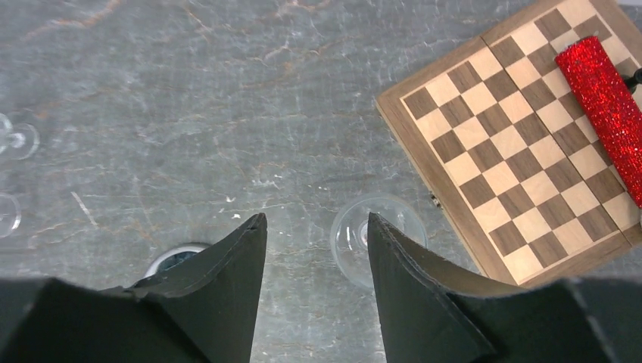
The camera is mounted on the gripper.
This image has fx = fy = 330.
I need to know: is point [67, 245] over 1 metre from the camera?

nope

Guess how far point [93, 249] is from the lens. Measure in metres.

about 0.460 metres

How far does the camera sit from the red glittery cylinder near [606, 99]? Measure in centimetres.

about 33.5 centimetres

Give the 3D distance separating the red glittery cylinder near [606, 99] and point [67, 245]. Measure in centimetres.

about 69.7 centimetres

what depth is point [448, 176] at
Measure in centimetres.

about 38.0 centimetres

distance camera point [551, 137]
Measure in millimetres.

about 367 millimetres

